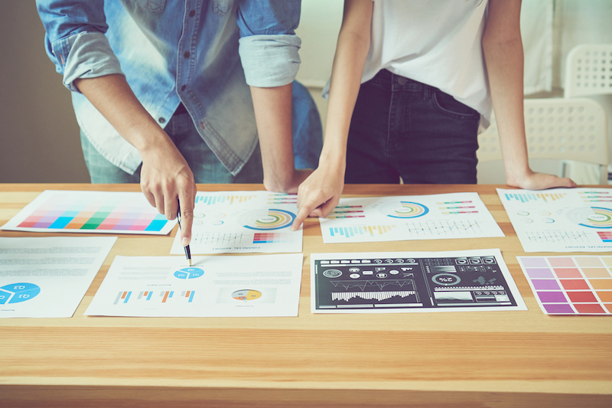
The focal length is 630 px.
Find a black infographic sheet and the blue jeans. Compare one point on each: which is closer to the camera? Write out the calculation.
Black infographic sheet: pixel (411, 282), depth ≈ 88.4 cm
Blue jeans: pixel (410, 134), depth ≈ 129.4 cm
Depths: 88.4 < 129.4
Closer: black infographic sheet
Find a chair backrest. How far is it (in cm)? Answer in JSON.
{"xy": [558, 132], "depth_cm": 184.4}
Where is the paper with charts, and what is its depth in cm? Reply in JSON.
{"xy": [201, 287], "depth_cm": 88.6}
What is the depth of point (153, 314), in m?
0.837
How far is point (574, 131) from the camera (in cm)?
182.3
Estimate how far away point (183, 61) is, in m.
1.204
